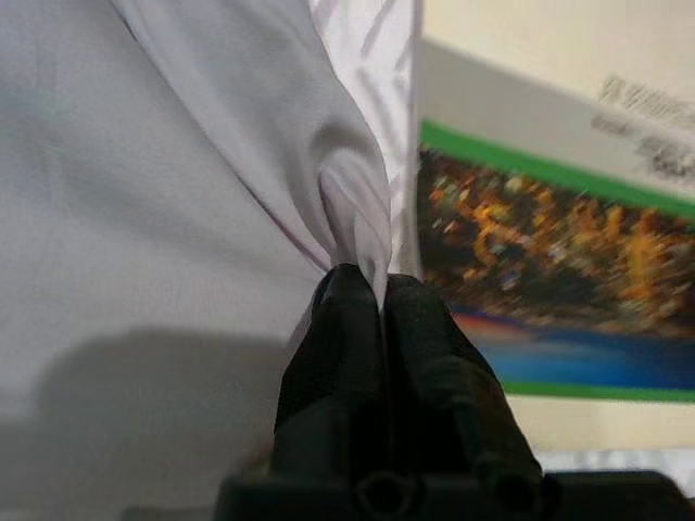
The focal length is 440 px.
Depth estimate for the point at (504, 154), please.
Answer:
Approx. 13.6 centimeters
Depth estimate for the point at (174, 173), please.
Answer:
Approx. 9.7 centimeters
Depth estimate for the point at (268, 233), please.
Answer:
Approx. 10.2 centimeters
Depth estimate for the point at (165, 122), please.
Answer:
Approx. 9.8 centimeters
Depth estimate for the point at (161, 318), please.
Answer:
Approx. 9.3 centimeters
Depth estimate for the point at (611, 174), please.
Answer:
Approx. 14.9 centimeters
